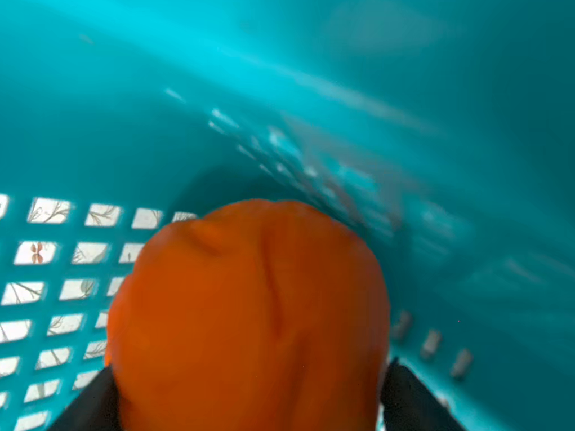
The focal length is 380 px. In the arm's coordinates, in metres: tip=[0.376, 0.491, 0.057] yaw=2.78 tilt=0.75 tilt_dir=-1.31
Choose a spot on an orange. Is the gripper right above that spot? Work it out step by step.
Orange: at (250, 309)
Going straight down, the gripper lands at: (261, 387)
Offset right in the picture ≈ 0.008 m (measured parallel to the ground, though from here the point appears left of the landing spot)
Offset up in the picture ≈ 0.022 m
Picture right, in the arm's axes = (cos(yaw), sin(yaw)) = (cos(2.78), sin(2.78)) = (-0.935, 0.354)
Picture up, in the arm's axes = (-sin(yaw), cos(yaw)) = (-0.354, -0.935)
Move = offset right × picture right + offset up × picture up = 0.008 × (-0.935, 0.354) + 0.022 × (-0.354, -0.935) = (-0.015, -0.018) m
Target = tip + move = (0.376, 0.491) + (-0.015, -0.018) = (0.361, 0.473) m
Distance to move = √((-0.015)² + (-0.018)²) = 0.023 m
Lined up (within 0.02 m)? 0.023 ≥ 0.02, so no
